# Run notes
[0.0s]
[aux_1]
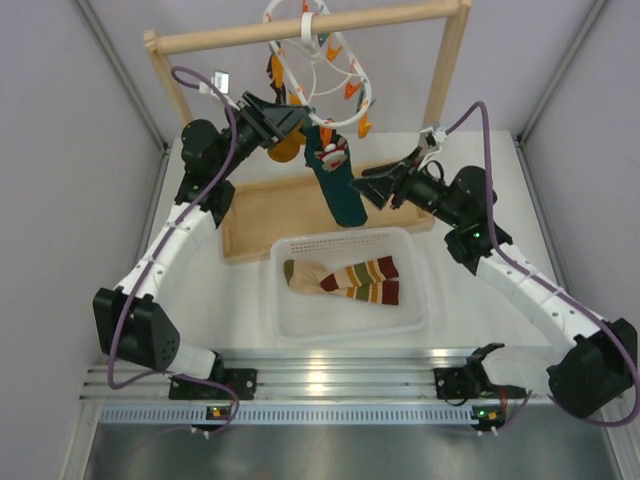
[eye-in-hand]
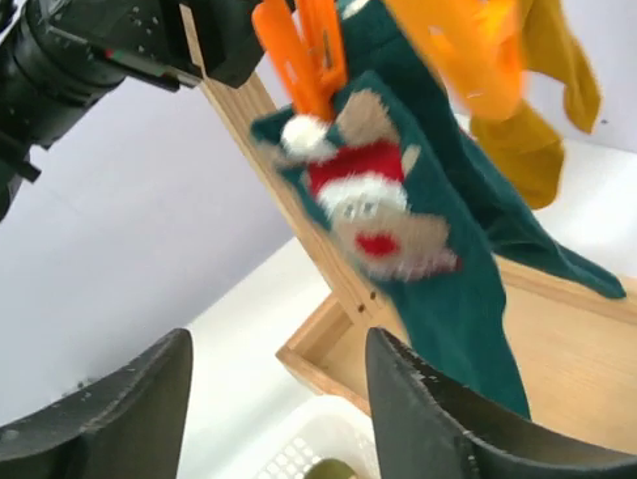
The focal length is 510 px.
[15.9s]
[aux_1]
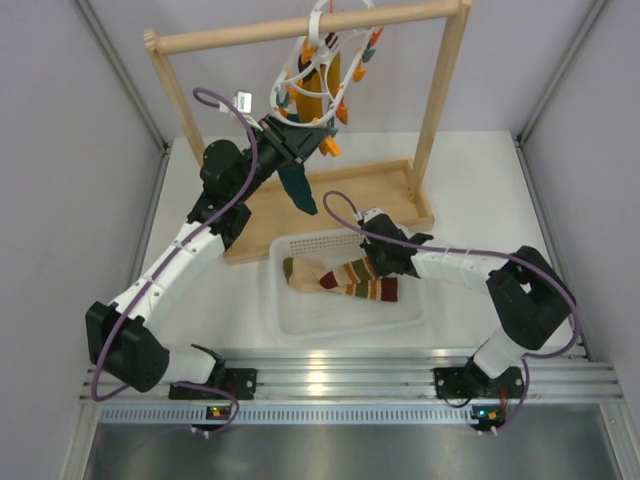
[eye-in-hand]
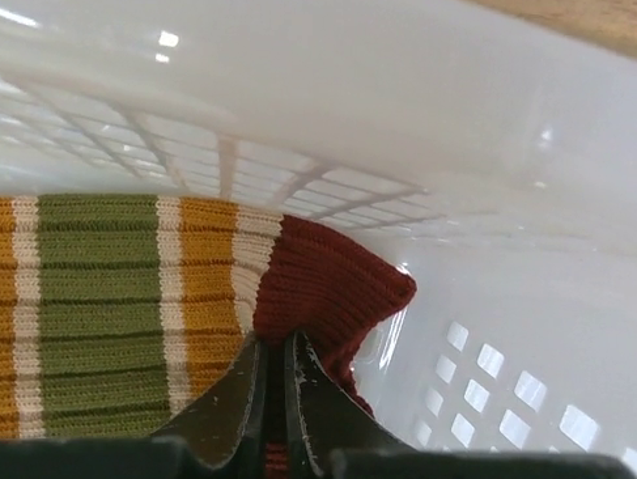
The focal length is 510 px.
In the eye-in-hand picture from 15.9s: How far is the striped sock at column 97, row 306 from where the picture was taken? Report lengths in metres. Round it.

0.13 m

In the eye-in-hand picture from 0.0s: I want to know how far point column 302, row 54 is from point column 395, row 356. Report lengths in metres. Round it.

0.12 m

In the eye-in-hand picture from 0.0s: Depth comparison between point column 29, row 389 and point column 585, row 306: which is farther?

point column 29, row 389

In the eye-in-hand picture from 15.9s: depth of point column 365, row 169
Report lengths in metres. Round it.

0.15 m

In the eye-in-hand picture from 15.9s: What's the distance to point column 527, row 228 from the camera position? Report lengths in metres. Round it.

0.16 m

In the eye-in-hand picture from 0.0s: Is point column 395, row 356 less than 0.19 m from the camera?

yes

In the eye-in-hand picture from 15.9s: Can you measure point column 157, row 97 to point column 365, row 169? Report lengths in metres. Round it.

0.06 m

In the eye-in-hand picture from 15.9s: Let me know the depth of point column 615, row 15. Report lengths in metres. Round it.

0.11 m

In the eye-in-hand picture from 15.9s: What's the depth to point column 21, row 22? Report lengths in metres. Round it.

0.12 m

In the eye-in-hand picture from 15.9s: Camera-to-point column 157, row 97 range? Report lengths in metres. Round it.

0.13 m

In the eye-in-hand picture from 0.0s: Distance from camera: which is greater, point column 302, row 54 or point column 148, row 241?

point column 148, row 241

